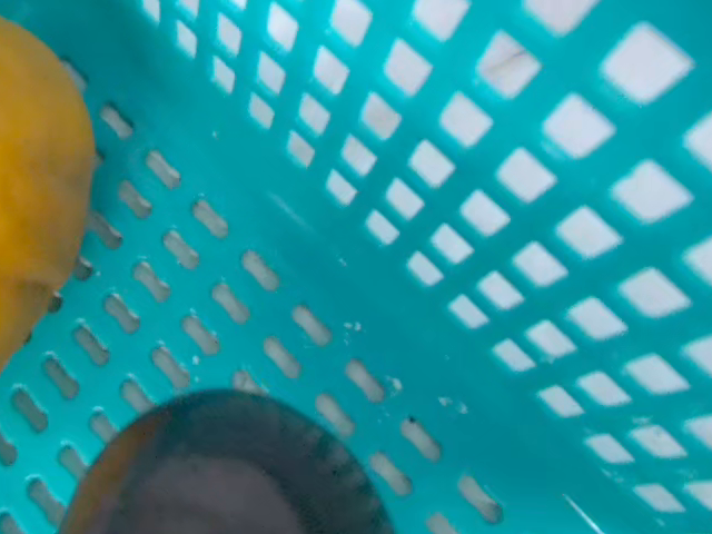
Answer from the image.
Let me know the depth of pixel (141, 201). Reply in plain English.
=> 16.2 cm or so.
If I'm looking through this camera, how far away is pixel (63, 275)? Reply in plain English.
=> Approximately 13.2 cm.
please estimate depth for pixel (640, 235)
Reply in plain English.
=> It's 10.0 cm away.
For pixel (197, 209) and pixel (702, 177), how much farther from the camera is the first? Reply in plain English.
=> Around 7.5 cm, I think.
